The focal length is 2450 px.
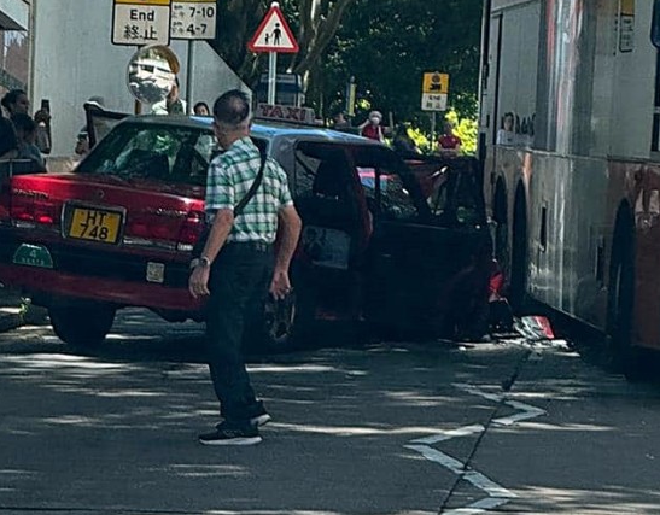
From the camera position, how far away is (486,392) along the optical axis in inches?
579

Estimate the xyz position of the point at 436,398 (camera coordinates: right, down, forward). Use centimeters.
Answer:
(61, 82, 1420)

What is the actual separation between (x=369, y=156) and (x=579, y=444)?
532cm

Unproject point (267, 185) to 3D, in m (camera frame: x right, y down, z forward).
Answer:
(-0.31, -0.35, 11.99)

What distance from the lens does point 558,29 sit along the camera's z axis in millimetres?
18482

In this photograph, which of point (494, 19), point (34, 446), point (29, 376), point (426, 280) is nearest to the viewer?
point (34, 446)

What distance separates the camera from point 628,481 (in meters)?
10.9

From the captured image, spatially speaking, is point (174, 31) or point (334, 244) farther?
point (174, 31)

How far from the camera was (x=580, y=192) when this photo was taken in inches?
680

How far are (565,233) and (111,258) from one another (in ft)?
13.3

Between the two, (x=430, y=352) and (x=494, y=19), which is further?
(x=494, y=19)

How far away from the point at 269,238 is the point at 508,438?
1587mm

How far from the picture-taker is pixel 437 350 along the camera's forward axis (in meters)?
17.7

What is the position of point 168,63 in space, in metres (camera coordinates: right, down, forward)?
(-1.76, -2.11, 26.59)

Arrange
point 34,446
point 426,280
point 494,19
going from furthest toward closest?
point 494,19 → point 426,280 → point 34,446

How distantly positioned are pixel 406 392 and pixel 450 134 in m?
33.9

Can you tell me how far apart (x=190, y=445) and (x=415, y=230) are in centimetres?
588

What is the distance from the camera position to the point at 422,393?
14.5m

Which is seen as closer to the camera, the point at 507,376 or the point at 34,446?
the point at 34,446

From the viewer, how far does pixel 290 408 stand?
13409mm

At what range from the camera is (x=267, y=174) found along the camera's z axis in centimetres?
1201

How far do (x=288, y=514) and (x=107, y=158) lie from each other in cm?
688

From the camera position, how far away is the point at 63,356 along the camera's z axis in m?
16.0
